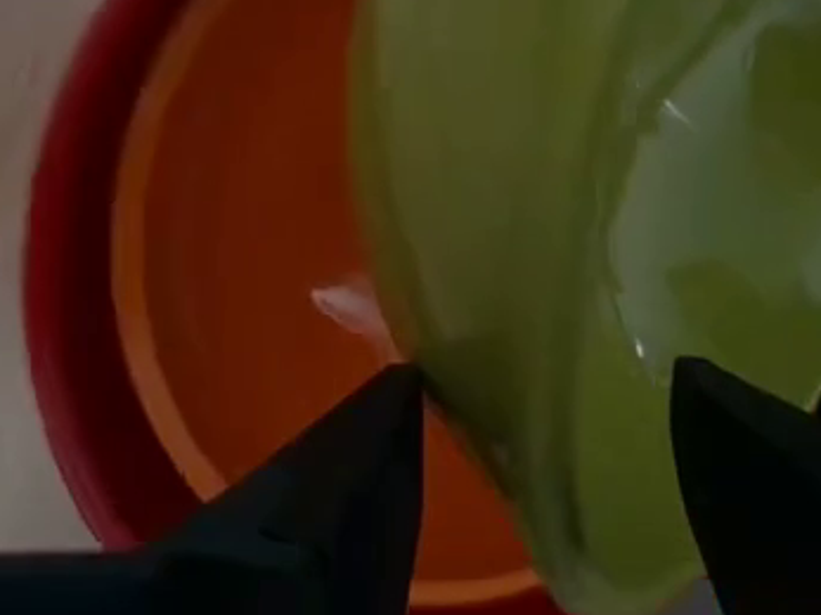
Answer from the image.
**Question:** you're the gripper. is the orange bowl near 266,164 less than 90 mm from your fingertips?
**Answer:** no

